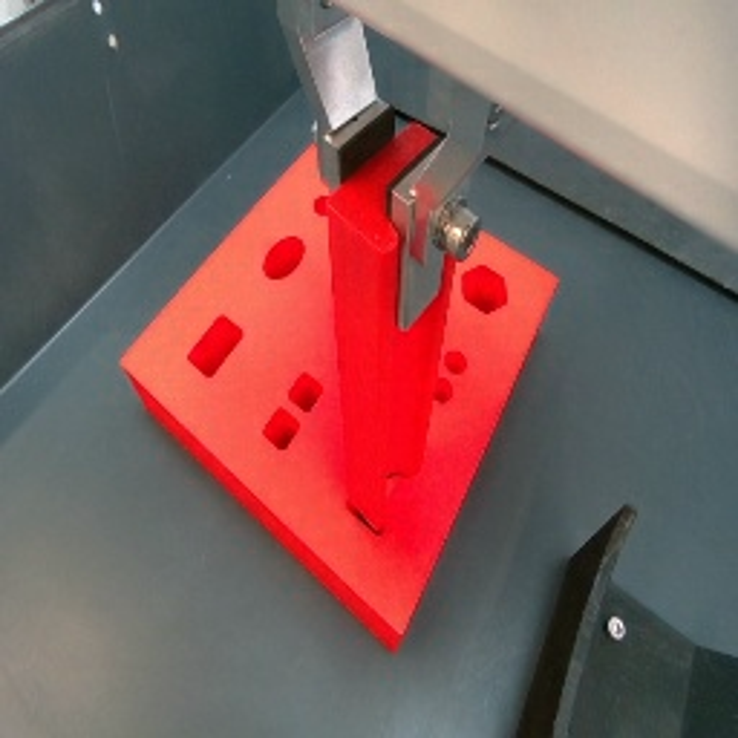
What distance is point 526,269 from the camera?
0.341 m

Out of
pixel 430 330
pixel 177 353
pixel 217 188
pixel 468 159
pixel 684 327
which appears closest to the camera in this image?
pixel 468 159

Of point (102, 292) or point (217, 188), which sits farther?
point (217, 188)

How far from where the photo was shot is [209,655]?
0.272 meters

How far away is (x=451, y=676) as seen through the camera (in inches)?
10.58

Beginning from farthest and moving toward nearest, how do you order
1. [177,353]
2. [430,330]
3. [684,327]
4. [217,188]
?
[217,188] > [684,327] > [177,353] > [430,330]

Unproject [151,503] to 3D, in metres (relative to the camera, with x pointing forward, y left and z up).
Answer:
(0.313, 0.147, -0.071)

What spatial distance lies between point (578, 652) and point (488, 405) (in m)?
0.115

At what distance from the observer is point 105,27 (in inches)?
13.47

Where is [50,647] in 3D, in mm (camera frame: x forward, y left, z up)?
(273, 190, -128)

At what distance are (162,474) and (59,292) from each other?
0.157 m

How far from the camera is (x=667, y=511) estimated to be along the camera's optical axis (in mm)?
312

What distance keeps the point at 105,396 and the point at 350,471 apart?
23.1cm

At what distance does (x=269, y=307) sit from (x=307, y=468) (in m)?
0.100

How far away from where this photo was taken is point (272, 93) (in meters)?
0.494

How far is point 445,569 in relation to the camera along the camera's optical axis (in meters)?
0.295

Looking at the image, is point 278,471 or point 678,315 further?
point 678,315

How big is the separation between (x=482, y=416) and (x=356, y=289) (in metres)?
0.173

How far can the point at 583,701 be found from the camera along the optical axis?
25.8 centimetres

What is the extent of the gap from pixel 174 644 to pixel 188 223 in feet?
0.935

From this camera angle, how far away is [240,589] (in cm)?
28.9

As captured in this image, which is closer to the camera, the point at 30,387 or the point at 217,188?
the point at 30,387

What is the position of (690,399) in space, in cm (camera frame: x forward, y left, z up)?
(35.1, -25.9, -1.8)
